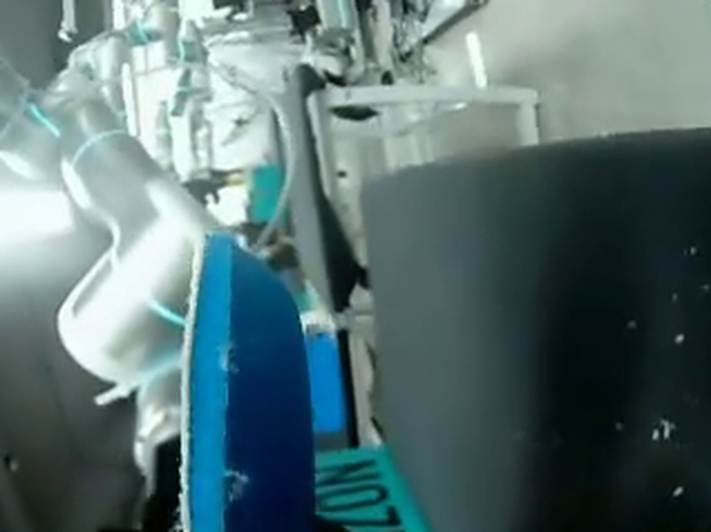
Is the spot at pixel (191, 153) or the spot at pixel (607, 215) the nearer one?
the spot at pixel (607, 215)
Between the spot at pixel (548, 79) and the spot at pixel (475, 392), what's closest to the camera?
the spot at pixel (475, 392)
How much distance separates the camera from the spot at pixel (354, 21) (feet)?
~9.2 ft
